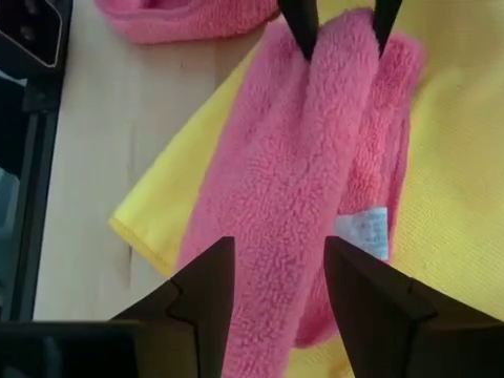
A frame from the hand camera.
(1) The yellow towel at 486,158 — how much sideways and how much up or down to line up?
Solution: 0.09 m right and 0.02 m up should do it.
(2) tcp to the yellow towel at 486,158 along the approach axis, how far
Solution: Approx. 0.05 m.
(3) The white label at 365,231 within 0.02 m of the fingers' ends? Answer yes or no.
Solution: No.
